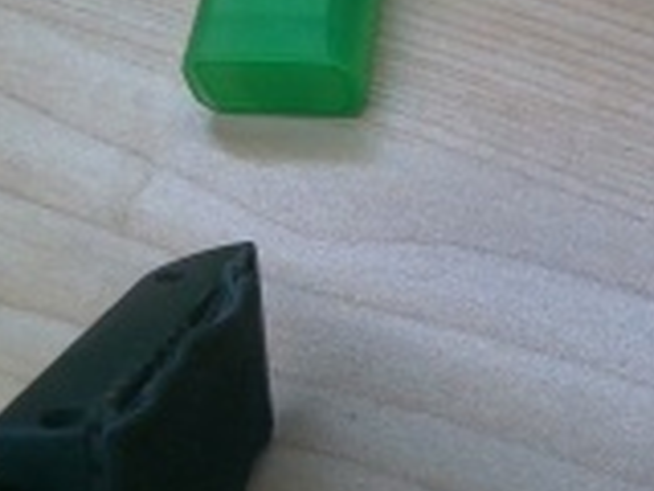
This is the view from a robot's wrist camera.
(1) How far off is the surface at (390, 317) from whoever took this picture, in mm? Format: JSON
Solution: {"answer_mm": 114}
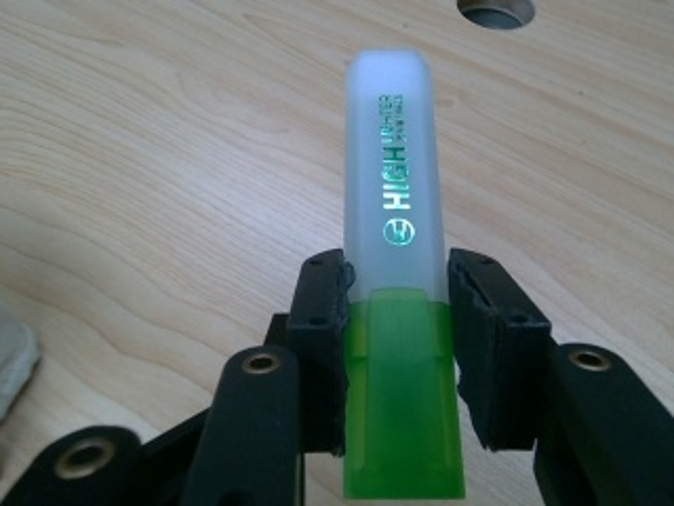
(2) How far off is the highlighter @ (390, 211) from whoever took this picture, in mm? Format: JSON
Solution: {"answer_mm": 108}
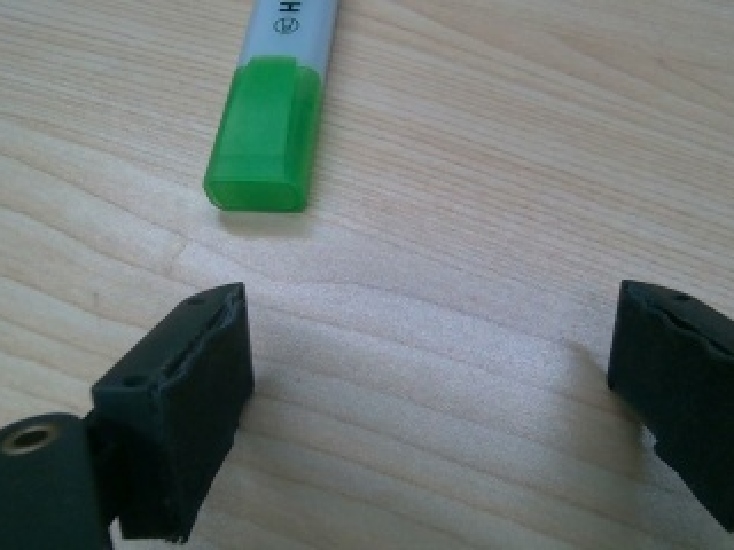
(3) How far off is the marker @ (271, 104) from whoever took this picture, in mm? Format: JSON
Solution: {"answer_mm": 126}
